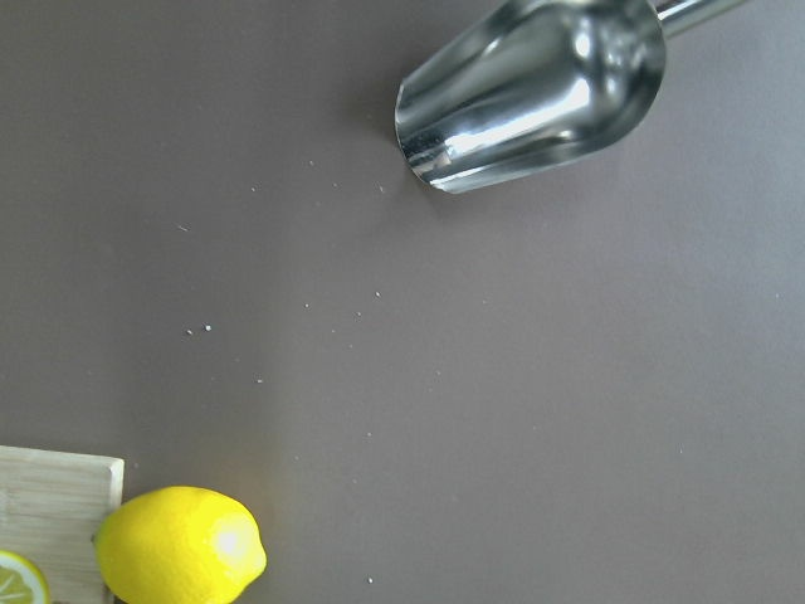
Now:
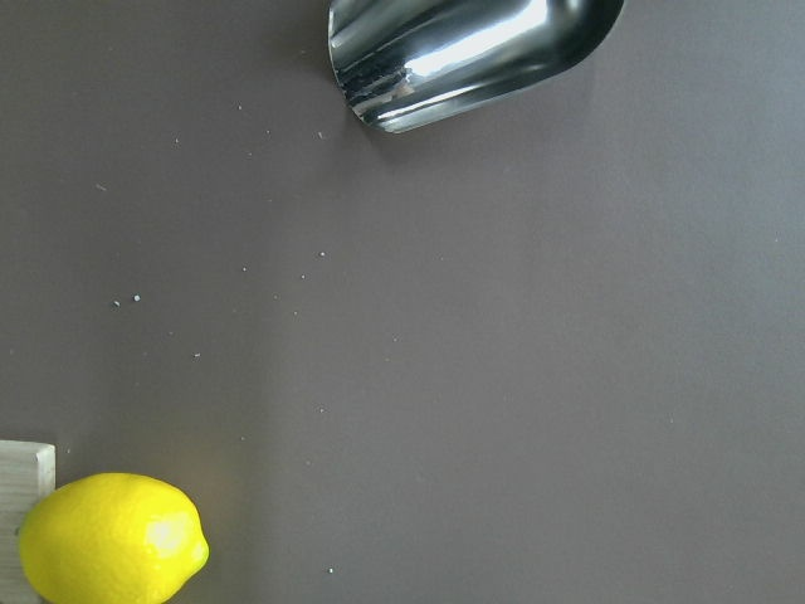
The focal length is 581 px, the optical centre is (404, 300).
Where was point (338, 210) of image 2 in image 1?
[394, 256]
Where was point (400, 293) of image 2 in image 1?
[445, 332]
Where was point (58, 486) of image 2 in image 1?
[127, 497]
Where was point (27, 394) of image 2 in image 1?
[102, 411]
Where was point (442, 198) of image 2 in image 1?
[485, 249]
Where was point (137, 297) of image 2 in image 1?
[209, 327]
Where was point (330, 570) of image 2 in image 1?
[369, 580]
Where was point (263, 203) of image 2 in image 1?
[327, 247]
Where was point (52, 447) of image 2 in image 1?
[121, 461]
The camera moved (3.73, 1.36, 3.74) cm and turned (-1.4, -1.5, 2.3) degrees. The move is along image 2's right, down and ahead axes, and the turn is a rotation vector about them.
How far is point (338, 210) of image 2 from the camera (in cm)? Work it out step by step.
In image 1: (394, 256)
Lens distortion: small
Without the rotation = (394, 256) rotated by (1.4, 1.5, -2.3) degrees = (407, 242)
Disparity in x = 407 − 338 = 69 px
Pixels from centre = 407 − 404 = 3 px
Depth = (focal length × move right − pixels from centre × move ahead) / disparity = (581 × 3.73 − 3 × 3.74) / 69 = (2167.13 − 11.22) / 69 = 2155.91 / 69 = 31.2 cm
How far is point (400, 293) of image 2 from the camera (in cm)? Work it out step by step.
In image 1: (445, 332)
Lens distortion: small
Without the rotation = (445, 332) rotated by (1.4, 1.5, -2.3) degrees = (461, 316)
Disparity in x = 461 − 400 = 61 px
Pixels from centre = 461 − 404 = 57 px
Depth = (focal length × move right − pixels from centre × move ahead) / disparity = (581 × 3.73 − 57 × 3.74) / 61 = (2167.13 − 213.18) / 61 = 1953.95 / 61 = 32.0 cm
